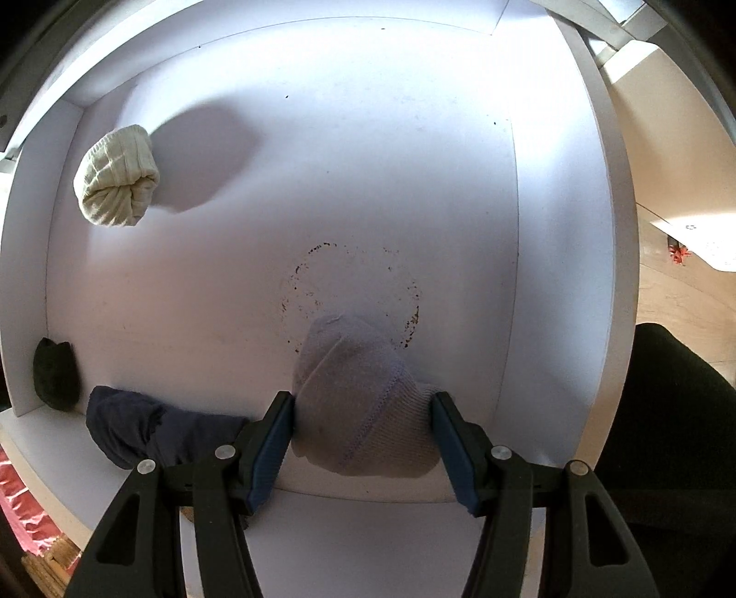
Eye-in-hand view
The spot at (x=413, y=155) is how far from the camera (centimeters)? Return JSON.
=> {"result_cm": 14.0}
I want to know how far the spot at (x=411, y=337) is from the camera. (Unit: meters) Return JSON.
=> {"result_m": 0.154}
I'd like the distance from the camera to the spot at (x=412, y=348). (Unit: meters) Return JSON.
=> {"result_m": 0.155}
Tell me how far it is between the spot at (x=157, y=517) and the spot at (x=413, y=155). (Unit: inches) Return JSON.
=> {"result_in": 7.5}
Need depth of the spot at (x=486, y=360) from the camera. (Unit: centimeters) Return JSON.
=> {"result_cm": 15.3}
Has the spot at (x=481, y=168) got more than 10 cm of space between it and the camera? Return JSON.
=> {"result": true}
